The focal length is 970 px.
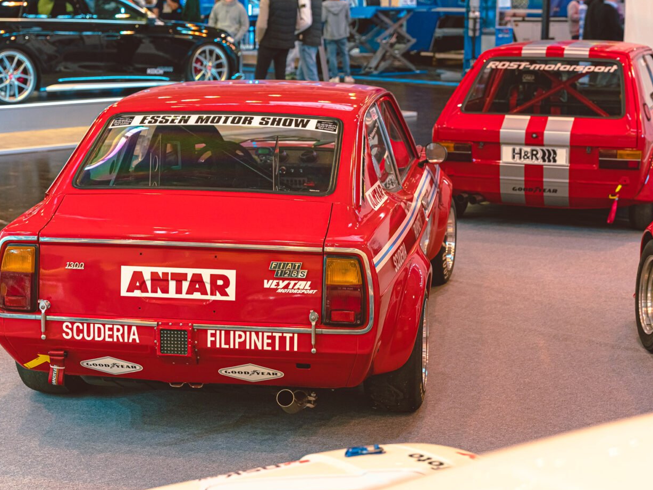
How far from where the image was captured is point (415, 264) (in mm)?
4245

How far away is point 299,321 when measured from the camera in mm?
3574

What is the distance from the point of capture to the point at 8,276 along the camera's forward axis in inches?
146

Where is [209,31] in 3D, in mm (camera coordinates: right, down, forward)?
(-1852, -3383, 15370)

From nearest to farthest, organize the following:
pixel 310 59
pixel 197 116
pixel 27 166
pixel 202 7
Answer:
pixel 197 116 → pixel 27 166 → pixel 310 59 → pixel 202 7

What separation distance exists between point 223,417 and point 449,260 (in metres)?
2.58

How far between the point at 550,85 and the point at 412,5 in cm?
1463

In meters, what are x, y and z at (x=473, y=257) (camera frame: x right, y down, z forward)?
(1.08, 0.09, 7.10)

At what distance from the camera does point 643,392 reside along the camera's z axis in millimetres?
4559

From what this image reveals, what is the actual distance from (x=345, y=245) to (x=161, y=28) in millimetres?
11868

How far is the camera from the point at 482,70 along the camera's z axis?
7.83 meters

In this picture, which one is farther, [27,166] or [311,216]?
[27,166]

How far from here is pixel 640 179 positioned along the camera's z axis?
7.24 metres

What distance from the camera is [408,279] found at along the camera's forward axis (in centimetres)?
410

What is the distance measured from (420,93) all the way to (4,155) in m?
8.28

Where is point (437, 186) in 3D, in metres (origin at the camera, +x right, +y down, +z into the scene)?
(0.65, -0.34, 5.71)

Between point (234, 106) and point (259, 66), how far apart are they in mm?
9916

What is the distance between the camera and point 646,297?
206 inches

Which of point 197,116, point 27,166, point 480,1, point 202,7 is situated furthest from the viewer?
point 202,7

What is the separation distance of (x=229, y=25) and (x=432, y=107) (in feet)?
15.3

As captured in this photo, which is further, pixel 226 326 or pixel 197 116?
pixel 197 116

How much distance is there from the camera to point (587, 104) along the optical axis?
7.58m
